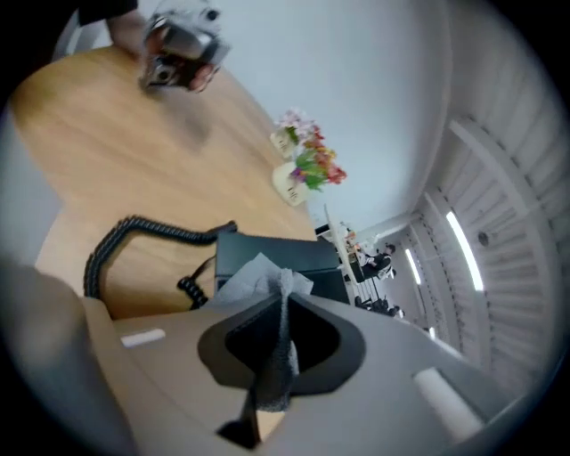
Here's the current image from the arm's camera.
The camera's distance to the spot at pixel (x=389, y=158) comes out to 4.8 ft.
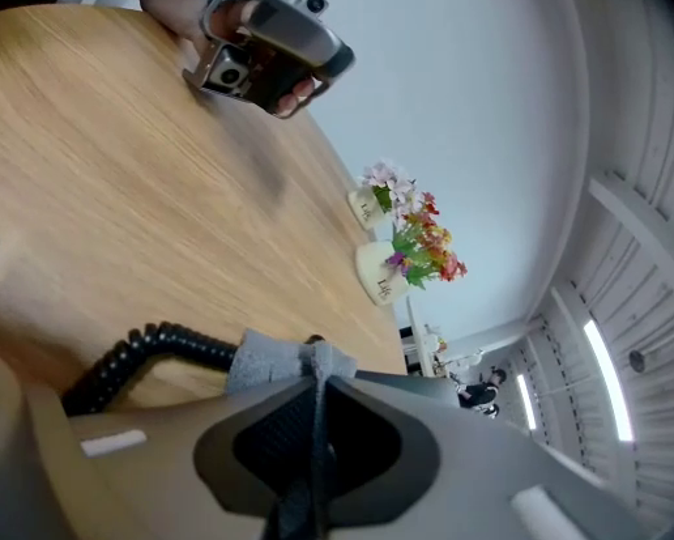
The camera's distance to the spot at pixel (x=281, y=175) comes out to 0.8 ft.
